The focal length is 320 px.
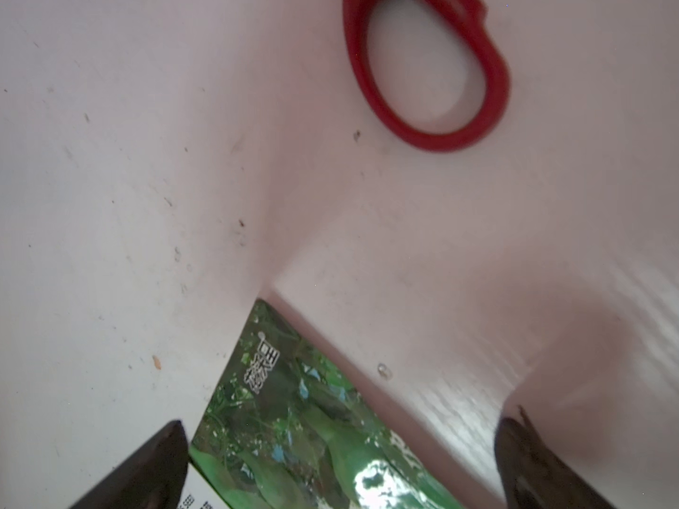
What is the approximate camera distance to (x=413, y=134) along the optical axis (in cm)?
8.4

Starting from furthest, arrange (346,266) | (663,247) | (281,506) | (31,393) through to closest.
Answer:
(31,393) > (281,506) > (346,266) > (663,247)

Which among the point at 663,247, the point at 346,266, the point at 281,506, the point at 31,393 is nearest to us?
the point at 663,247

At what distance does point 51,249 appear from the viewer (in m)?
0.195

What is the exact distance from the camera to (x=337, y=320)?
0.375 feet

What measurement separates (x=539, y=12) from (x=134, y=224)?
0.169 metres

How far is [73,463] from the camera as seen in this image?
9.97 inches

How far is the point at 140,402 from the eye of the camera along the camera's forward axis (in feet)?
0.618

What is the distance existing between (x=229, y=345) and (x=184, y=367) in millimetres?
37

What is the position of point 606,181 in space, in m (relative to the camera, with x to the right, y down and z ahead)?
(0.061, -0.016, 0.072)

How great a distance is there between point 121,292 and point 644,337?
21.3cm

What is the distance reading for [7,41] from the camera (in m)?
0.169

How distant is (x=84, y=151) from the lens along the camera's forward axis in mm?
159

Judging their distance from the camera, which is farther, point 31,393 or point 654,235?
point 31,393

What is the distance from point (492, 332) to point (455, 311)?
12 mm

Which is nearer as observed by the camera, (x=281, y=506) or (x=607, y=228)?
(x=607, y=228)

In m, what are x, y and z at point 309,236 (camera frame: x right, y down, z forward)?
(-0.010, -0.006, 0.112)

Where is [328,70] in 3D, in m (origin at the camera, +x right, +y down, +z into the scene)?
(-0.003, -0.051, 0.096)

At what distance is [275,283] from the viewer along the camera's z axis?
12.4 centimetres

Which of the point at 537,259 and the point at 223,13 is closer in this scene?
the point at 537,259

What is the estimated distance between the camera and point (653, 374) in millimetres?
76

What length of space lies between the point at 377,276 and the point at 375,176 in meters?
0.030

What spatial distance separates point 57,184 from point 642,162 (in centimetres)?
24.5
